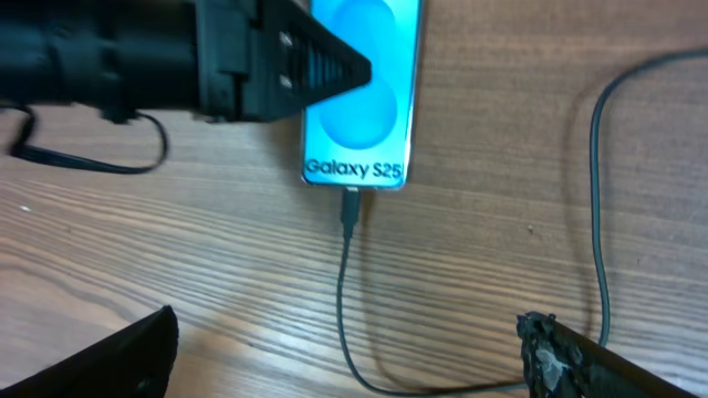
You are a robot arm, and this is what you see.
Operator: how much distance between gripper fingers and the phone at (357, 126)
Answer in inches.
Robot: Roughly 6.9 inches.
